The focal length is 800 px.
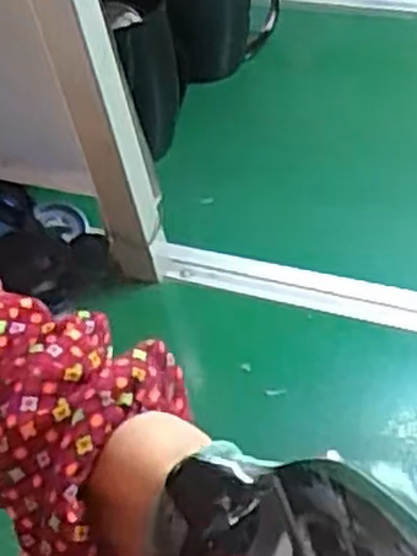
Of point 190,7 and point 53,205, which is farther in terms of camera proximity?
point 190,7

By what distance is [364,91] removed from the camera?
3.165ft

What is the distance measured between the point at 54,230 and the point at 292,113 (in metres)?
0.333

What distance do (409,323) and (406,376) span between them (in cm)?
6.0

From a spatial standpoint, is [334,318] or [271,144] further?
[271,144]

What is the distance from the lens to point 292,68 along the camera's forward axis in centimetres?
104.2

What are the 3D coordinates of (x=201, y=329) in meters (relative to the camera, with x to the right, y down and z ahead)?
(-0.005, 0.047, 0.741)

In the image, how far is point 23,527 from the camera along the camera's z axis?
0.389 m

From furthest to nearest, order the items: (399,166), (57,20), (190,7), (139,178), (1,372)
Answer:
(190,7), (399,166), (139,178), (57,20), (1,372)

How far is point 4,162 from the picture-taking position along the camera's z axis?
825 millimetres

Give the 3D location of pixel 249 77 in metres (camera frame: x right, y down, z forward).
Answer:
(0.055, -0.270, 1.067)

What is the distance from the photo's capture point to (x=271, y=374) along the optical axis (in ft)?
2.268

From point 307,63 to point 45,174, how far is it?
41.6 cm

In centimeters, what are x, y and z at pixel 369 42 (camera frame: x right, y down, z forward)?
(21.2, -31.1, 102.7)

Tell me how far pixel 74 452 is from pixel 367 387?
0.363 metres

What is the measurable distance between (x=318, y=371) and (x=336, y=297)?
3.41 inches

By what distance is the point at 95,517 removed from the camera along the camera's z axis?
378 millimetres

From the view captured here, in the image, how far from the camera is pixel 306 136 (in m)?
0.938

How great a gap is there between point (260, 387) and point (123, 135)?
0.795 ft

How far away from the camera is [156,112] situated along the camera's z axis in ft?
3.192

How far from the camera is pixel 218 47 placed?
3.289ft

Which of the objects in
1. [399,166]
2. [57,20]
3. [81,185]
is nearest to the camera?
[57,20]

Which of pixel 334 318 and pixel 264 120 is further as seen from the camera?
pixel 264 120
